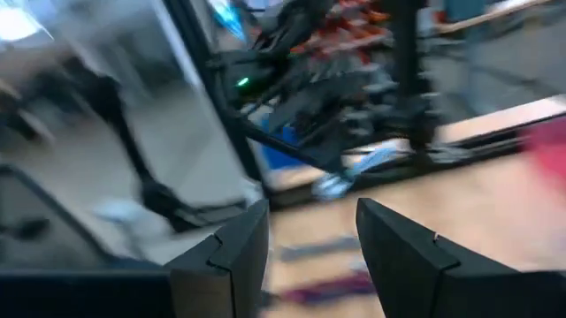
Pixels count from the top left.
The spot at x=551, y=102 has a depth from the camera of 0.68 m.
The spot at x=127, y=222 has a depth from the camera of 1.04 m.
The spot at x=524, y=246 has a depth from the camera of 0.42 m.
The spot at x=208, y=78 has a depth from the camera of 0.53 m.
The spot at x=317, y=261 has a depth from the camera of 0.53 m.
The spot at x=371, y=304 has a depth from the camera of 0.43 m.
